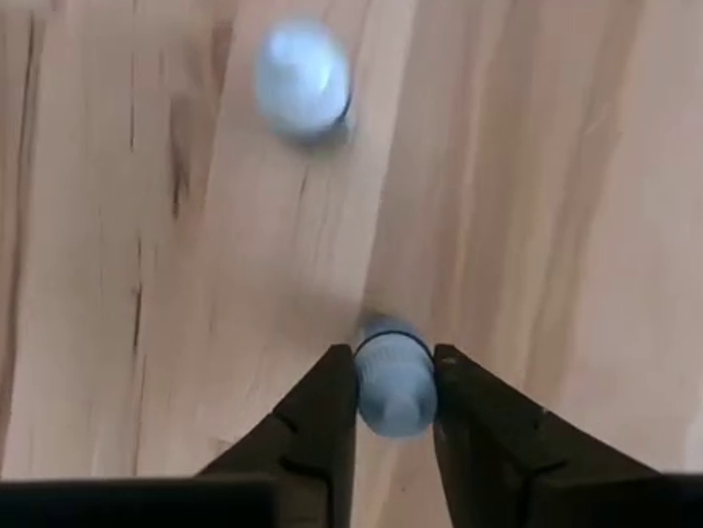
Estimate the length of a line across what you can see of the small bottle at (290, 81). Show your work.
Real size ≈ 1.8 cm
Opposite edges: (255, 81), (349, 81)
Apparent size = 349 - 255 = 94 px
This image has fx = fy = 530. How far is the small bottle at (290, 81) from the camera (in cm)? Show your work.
Distance from the camera = focal length * real size / apparent size = 530 * 1.8 / 94 = 10.1 cm
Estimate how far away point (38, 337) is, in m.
0.142
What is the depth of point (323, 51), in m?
0.093
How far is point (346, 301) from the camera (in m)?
0.138
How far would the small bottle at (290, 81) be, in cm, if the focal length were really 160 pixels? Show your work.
Distance from the camera = focal length * real size / apparent size = 160 * 1.8 / 94 = 3.1 cm
